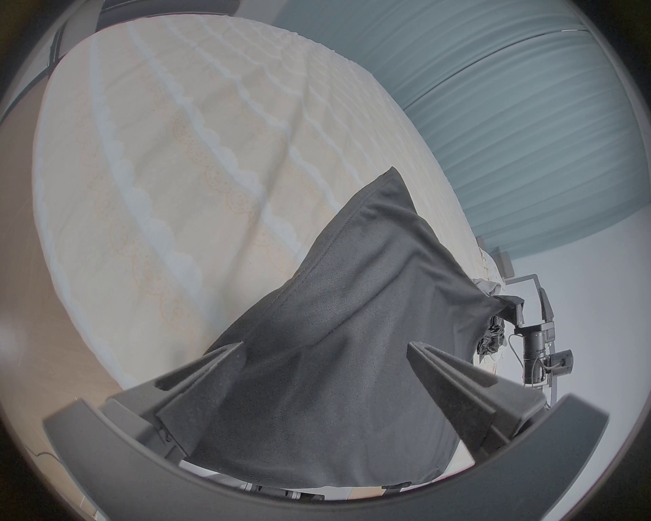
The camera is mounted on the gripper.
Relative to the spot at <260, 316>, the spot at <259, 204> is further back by 2.3 centimetres.
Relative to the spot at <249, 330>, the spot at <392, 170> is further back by 19.4 centimetres.
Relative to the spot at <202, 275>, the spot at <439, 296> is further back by 19.7 centimetres.
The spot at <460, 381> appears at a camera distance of 4.9 centimetres.
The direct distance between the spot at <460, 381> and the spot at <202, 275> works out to 14.1 centimetres.
